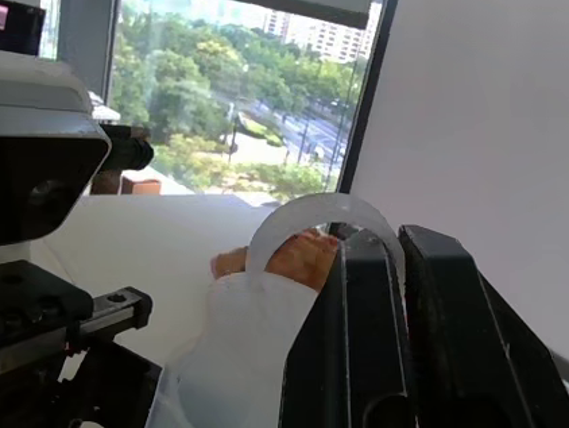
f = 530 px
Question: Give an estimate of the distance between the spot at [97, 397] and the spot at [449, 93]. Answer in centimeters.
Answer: The distance is about 68cm.

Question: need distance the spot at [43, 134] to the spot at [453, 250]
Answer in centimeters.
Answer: Approximately 9cm.

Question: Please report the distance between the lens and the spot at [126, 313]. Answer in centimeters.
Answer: Roughly 17cm.

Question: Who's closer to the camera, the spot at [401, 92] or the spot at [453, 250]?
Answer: Looks like the spot at [453, 250].

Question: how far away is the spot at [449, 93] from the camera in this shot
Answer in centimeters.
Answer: About 73cm.

